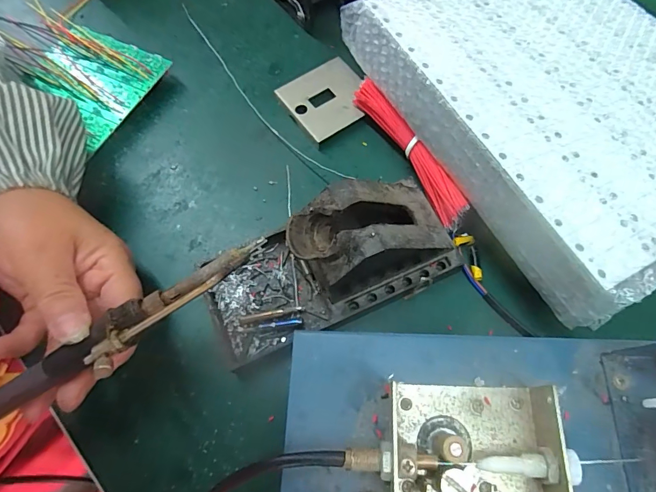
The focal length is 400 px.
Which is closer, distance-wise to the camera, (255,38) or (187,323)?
(187,323)

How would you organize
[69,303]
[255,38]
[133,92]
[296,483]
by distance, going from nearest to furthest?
[296,483]
[69,303]
[133,92]
[255,38]

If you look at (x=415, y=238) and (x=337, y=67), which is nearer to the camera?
(x=415, y=238)

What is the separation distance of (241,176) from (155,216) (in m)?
0.068

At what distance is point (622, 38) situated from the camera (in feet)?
0.931

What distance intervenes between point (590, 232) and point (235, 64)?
305 millimetres

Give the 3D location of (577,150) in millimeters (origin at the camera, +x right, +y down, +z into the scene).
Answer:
(146, -56, 224)

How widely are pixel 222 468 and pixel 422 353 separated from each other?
0.136 metres

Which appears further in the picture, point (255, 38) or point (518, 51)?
point (255, 38)

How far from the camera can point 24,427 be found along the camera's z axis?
0.347 metres

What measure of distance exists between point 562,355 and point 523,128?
0.131 meters

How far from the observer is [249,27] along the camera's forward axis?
37.1cm

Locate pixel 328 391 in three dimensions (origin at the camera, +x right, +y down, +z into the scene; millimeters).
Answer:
(1, 64, 175)

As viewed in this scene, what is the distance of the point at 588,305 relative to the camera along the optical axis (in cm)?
19.2

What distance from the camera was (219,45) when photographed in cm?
36.0

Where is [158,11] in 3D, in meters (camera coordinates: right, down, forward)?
(-0.157, -0.218, 0.383)

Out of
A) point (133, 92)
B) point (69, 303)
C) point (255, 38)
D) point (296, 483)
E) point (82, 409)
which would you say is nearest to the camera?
point (296, 483)

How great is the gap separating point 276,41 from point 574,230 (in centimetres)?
29.6

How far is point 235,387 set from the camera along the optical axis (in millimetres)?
249

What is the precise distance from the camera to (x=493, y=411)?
16.7 cm

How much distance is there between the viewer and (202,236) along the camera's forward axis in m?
0.287

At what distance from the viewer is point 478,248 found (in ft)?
0.877
